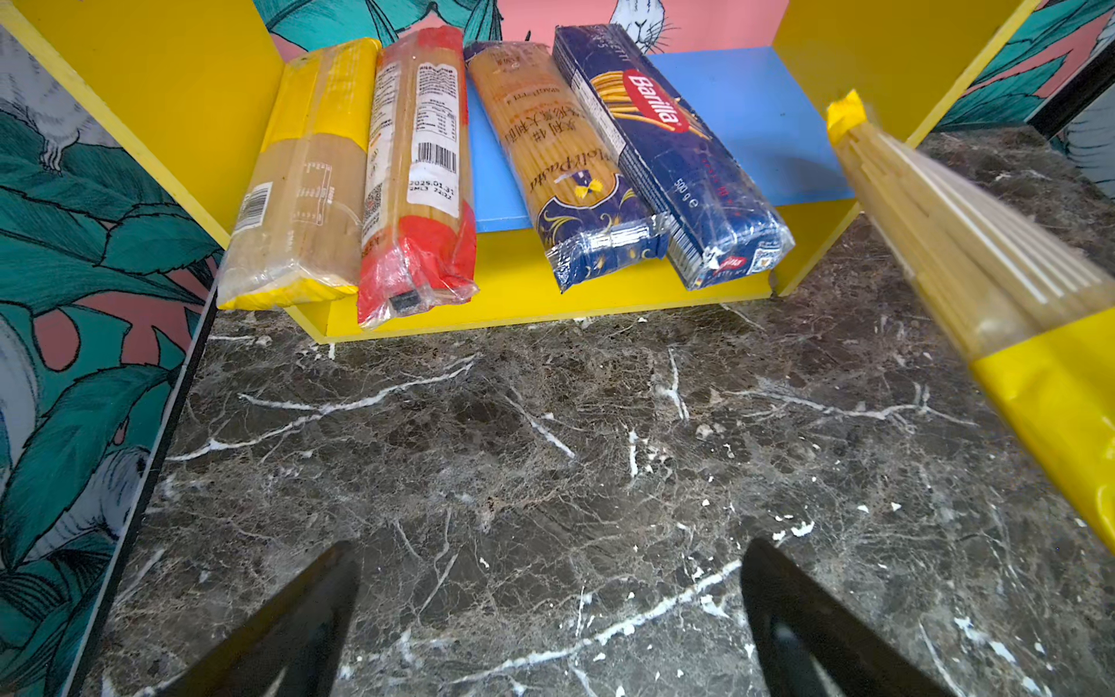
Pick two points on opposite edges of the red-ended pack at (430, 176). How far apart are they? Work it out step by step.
True size: about 7.2 cm
Endpoints: (366, 179), (471, 175)
Size in pixels = sqrt((471 - 366)^2 + (179 - 175)^2) = 105 px
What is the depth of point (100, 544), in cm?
34.9
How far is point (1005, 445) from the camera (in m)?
0.350
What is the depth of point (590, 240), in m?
0.242
